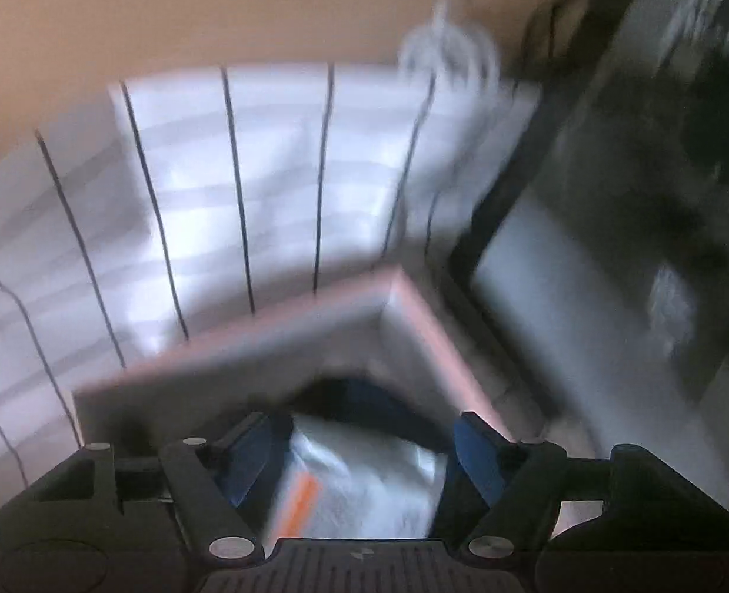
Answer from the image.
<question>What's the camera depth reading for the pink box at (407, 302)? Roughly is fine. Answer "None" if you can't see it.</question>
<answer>About 26cm.</answer>
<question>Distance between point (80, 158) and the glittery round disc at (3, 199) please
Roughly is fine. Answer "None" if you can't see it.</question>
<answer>None</answer>
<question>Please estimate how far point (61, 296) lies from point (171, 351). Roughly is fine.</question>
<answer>About 8cm.</answer>
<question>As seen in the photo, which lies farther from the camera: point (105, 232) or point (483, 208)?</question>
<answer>Point (483, 208).</answer>
